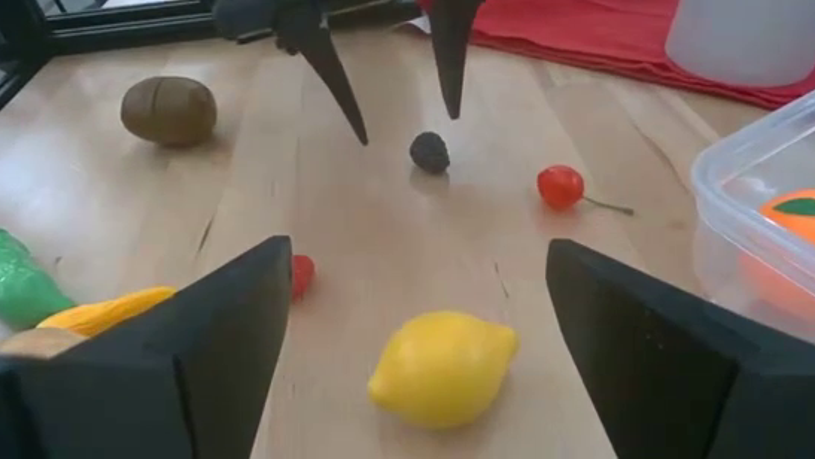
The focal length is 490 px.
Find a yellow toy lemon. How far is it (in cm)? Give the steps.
Pixel: (441, 364)
Edges: (416, 425), (467, 312)
Apparent size = √((467 - 416)² + (425 - 312)²) = 124 px
Real size ≈ 4.7 cm
Depth = focal length · real size / apparent size = 490 · 4.7 / 124 = 18.6 cm
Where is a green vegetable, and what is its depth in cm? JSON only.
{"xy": [3, 276], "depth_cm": 24.6}
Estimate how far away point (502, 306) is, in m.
0.237
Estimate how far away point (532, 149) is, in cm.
32.4
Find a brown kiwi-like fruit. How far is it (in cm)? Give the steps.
Pixel: (169, 111)
Edges: (121, 111), (216, 111)
Apparent size = 216 - 121 = 95 px
Real size ≈ 6.5 cm
Depth = focal length · real size / apparent size = 490 · 6.5 / 95 = 33.5 cm
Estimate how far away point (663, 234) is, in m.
0.261
